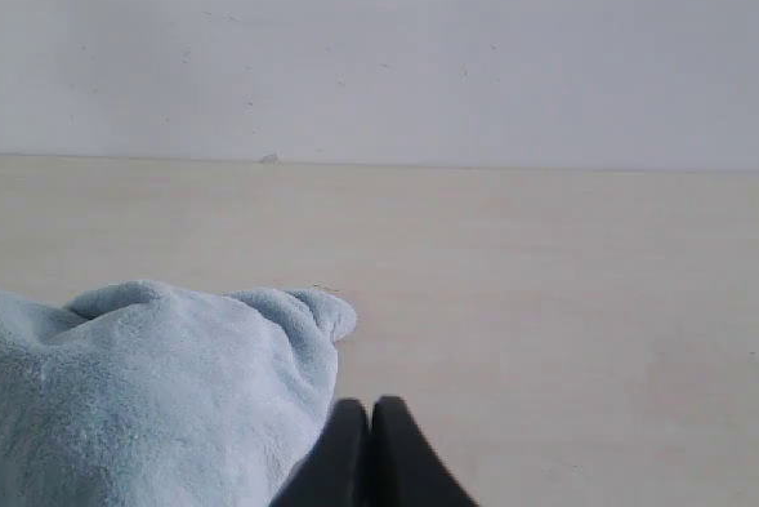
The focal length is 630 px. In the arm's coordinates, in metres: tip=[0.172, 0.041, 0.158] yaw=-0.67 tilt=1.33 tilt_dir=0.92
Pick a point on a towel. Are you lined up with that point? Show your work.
Towel: at (119, 417)
Going straight down, the gripper lands: below the image
Gap right in the image ≈ -0.106 m
Gap up in the image ≈ 0.098 m
Image right, in the arm's axes = (cos(yaw), sin(yaw)) = (cos(-0.67), sin(-0.67)) = (0.784, -0.621)
Image up, in the arm's axes = (-sin(yaw), cos(yaw)) = (0.621, 0.784)
Move = gap right * image right + gap up * image up = -0.106 * (0.784, -0.621) + 0.098 * (0.621, 0.784) = (-0.022, 0.143) m
Target = tip + move = (0.172, 0.041) + (-0.022, 0.143) = (0.150, 0.184) m
Distance to move = sqrt((-0.022)^2 + 0.143^2) = 0.145 m
Lined up (within 0.02 m)? 0.145 >= 0.02, so no
